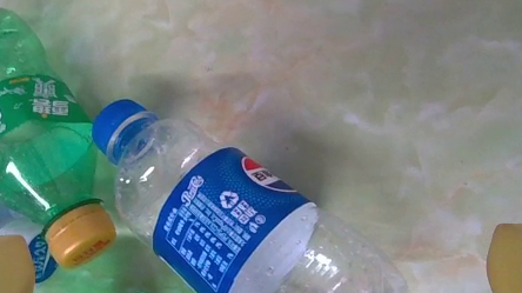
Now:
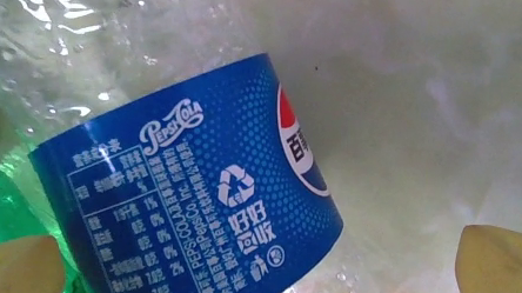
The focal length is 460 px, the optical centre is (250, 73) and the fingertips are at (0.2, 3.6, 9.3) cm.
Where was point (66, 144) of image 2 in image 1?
[160, 224]
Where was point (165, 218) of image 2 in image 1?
[205, 226]
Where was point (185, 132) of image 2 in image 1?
[198, 189]
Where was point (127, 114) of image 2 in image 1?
[174, 195]
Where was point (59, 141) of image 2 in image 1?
[157, 225]
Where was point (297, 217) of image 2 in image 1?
[267, 201]
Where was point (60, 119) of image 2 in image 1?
[154, 217]
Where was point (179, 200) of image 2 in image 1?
[207, 216]
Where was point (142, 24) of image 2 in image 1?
[168, 159]
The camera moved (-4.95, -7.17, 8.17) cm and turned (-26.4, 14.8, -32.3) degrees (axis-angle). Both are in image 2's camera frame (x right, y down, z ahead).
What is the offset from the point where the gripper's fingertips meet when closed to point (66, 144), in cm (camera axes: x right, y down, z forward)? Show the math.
Same point in image 1: (160, 224)
Lens distortion: small
Corrected for the turn = (160, 224) rotated by (26.4, -14.8, 32.3) degrees = (20, -93)
Parallax in y = -93 − 144 = -237 px
Pixels from centre = -93 − 73 = -166 px
Depth = (focal length × move down − pixels from centre × move ahead) ÷ parallax = (460 × (-7.17) − (-166) × 8.17) ÷ (-237) = (-3298.2 − (-1356.22)) ÷ (-237) = -1941.98 ÷ (-237) = 8.2 cm
Right of the camera = (x − centre x) × depth ÷ focal length = (66 − 250) × 8.2 ÷ 460 = -3.3 cm
Down from the camera = (y − centre y) × depth ÷ focal length = (144 − 73) × 8.2 ÷ 460 = 1.3 cm
Offset = (right, down, depth) − fingertips = (-3.3, 1.3, 8.2) − (0.2, 3.6, 9.3) = (-3.5, -2.3, -1.1) cm
Between the fingers? no
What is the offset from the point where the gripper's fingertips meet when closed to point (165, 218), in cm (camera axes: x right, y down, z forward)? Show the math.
Same point in image 1: (205, 226)
Lens distortion: small
Corrected for the turn = (205, 226) rotated by (26.4, -14.8, 32.3) degrees = (67, -63)
Parallax in y = -63 − 218 = -281 px
Pixels from centre = -63 − 73 = -136 px
Depth = (focal length × move down − pixels from centre × move ahead) ÷ parallax = (460 × (-7.17) − (-136) × 8.17) ÷ (-281) = (-3298.2 − (-1111.12)) ÷ (-281) = -2187.08 ÷ (-281) = 7.8 cm
Right of the camera = (x − centre x) × depth ÷ focal length = (165 − 250) × 7.8 ÷ 460 = -1.4 cm
Down from the camera = (y − centre y) × depth ÷ focal length = (218 − 73) × 7.8 ÷ 460 = 2.5 cm
Offset = (right, down, depth) − fingertips = (-1.4, 2.5, 7.8) − (0.2, 3.6, 9.3) = (-1.6, -1.1, -1.5) cm
Between the fingers? maybe
